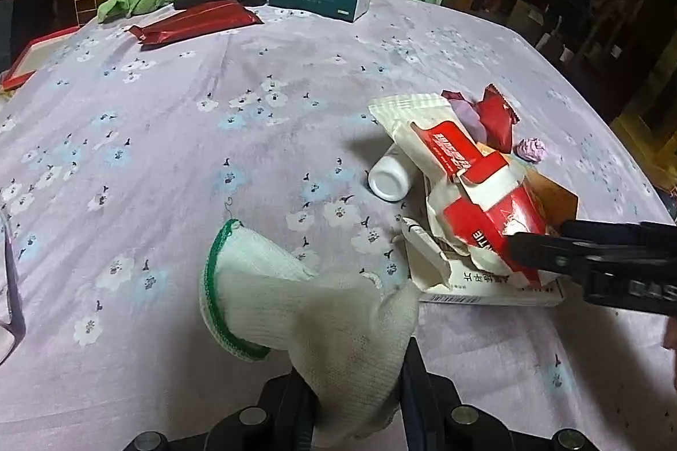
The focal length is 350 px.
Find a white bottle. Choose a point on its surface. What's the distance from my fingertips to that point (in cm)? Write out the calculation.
Where the fingertips would meet: at (358, 349), depth ≈ 13.1 cm
White bottle: at (391, 176), depth ≈ 23.6 cm
Ahead = object depth - fingertip depth = 23.6 - 13.1 = 10.5 cm
Right of the fingertips ≈ 2.2 cm
Down from the fingertips ≈ -9.0 cm
Distance = √(ahead² + right² + down²) = √(10.5² + 2.2² + (-9.0)²) = 14.0 cm
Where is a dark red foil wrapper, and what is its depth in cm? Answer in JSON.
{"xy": [216, 16], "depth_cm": 36.6}
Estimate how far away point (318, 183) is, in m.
0.249
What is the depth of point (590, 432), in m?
0.178
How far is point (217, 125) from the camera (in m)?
0.263
